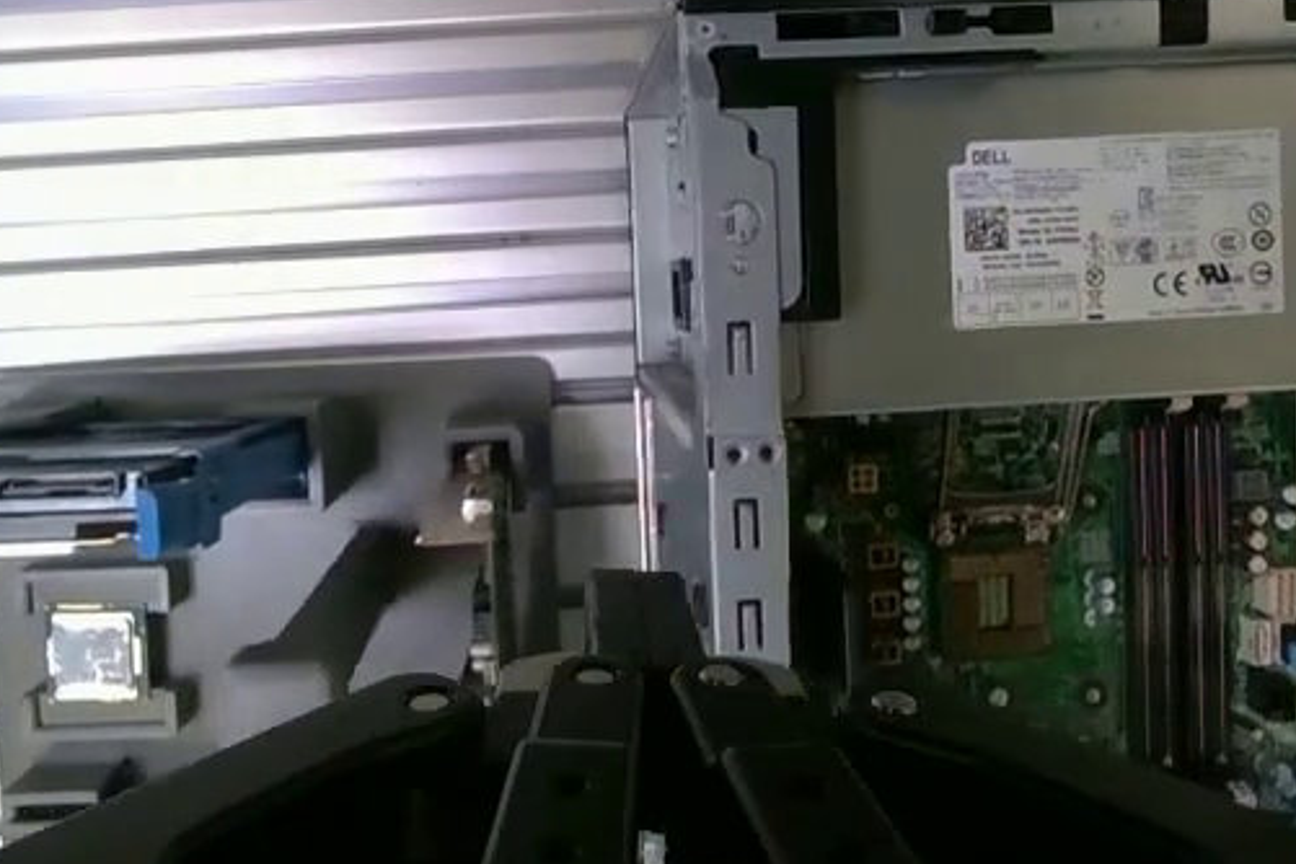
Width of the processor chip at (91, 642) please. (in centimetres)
roughly 3.5 cm

